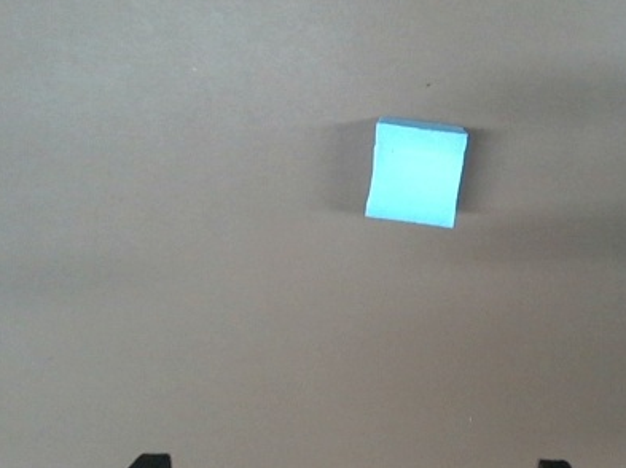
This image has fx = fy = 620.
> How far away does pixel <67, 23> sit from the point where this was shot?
46.0cm
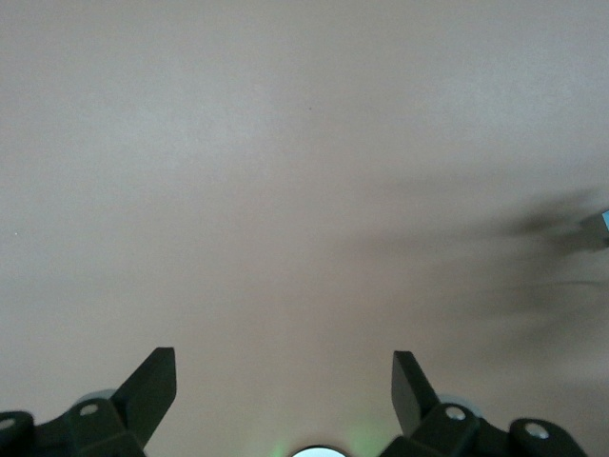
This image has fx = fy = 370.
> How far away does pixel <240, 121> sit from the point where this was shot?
56.8cm
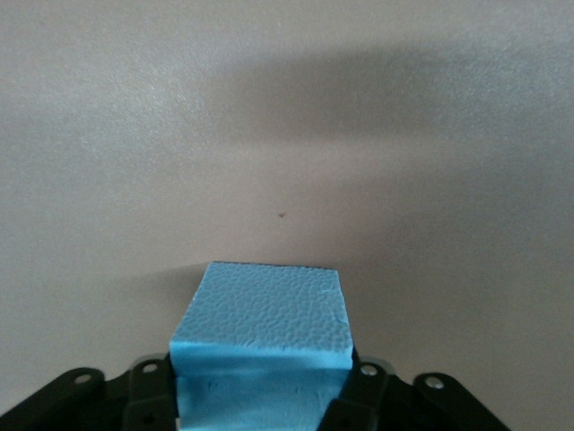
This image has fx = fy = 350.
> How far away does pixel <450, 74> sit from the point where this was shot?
12.8cm
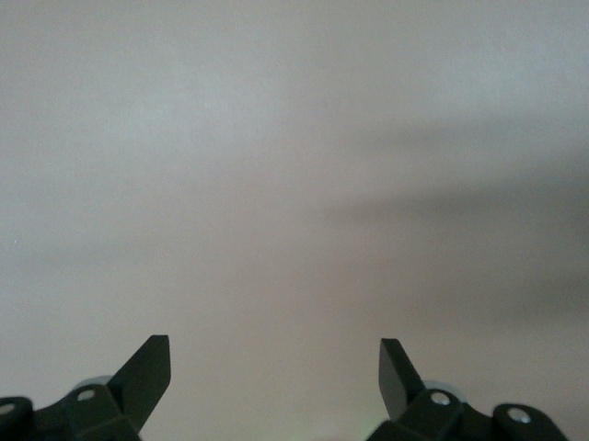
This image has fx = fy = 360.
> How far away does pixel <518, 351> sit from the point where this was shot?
56.9cm
